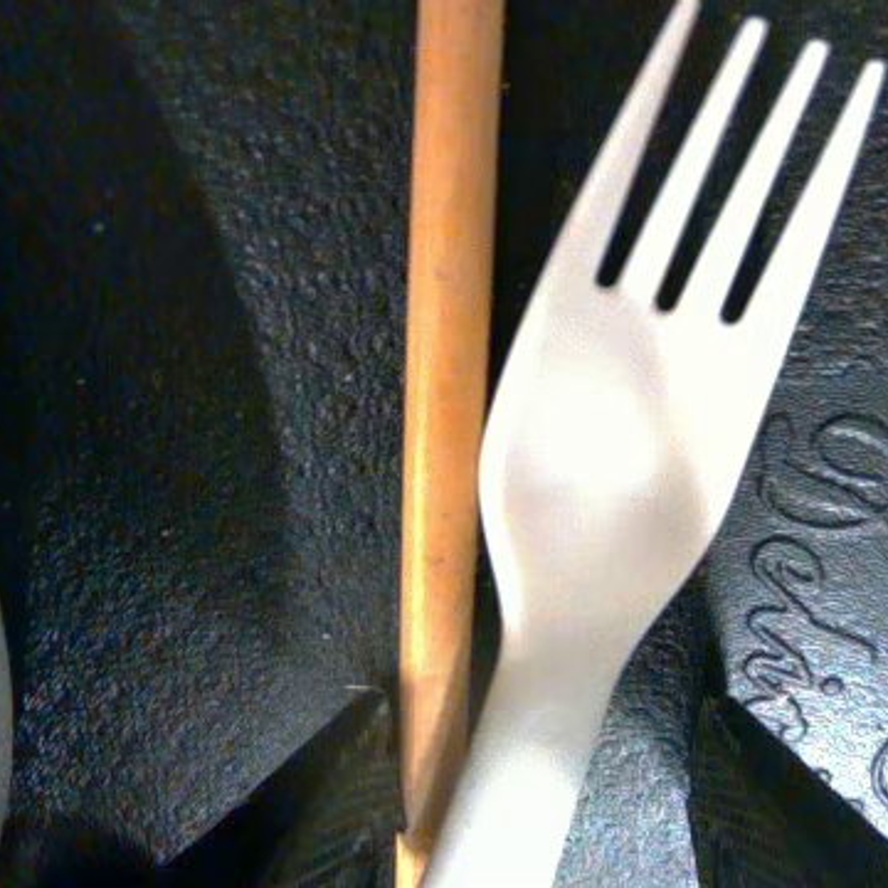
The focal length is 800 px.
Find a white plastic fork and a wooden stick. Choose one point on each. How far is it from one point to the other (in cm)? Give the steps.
White plastic fork: at (635, 381), depth ≈ 8.1 cm
Wooden stick: at (447, 238), depth ≈ 7.4 cm
Offset across the image ≈ 2.2 cm
Depth offset = 8.1 - 7.4 = 0.7 cm
Distance = √(offset across the image² + depth offset²) = √(2.2² + 0.7²) = 2.3 cm
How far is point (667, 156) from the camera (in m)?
0.073
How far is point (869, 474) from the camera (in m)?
0.084
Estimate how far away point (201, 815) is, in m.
0.099
